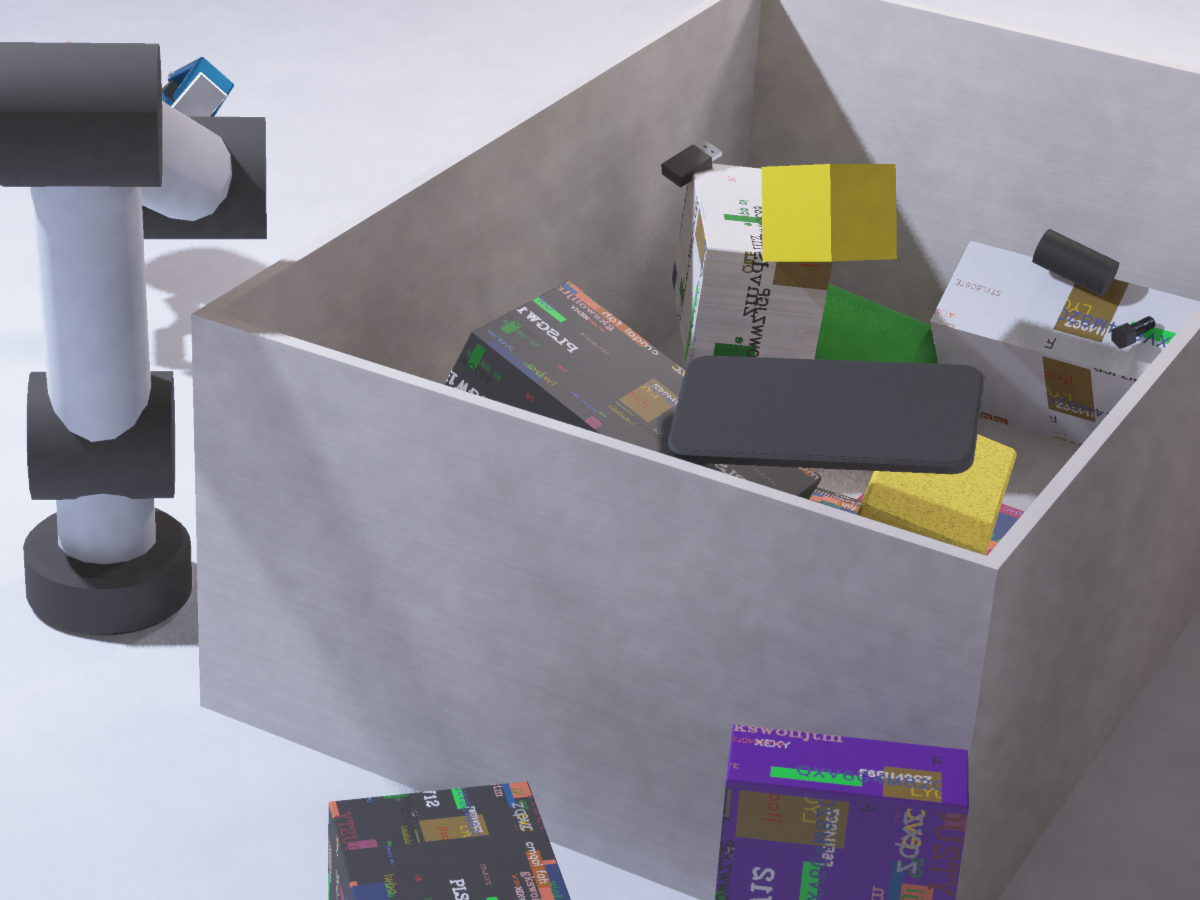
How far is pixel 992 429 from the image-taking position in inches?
64.87

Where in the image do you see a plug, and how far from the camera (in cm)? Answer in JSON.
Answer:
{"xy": [689, 163], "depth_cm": 157.8}

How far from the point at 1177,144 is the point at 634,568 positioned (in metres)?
0.59

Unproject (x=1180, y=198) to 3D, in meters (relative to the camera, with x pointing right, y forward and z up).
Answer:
(0.351, 1.627, 0.152)

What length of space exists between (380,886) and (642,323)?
626 mm

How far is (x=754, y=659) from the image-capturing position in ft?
3.83

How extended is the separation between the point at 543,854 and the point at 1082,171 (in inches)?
26.83

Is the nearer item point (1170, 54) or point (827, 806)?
point (827, 806)

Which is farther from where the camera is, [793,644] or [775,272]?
[775,272]

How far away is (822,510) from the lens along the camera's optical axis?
112.1cm

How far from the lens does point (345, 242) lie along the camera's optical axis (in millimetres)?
1337

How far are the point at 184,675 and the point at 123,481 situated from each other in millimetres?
104

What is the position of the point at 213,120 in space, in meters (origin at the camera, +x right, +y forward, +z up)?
(-0.205, 1.432, 0.175)

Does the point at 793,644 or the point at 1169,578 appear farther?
the point at 1169,578

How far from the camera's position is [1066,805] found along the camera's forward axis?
1320mm

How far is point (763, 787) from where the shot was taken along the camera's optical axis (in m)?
1.04

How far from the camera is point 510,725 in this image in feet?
4.12

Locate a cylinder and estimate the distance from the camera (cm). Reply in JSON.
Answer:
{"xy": [1075, 262], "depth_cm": 156.8}

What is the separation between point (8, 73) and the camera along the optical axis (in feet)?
3.96
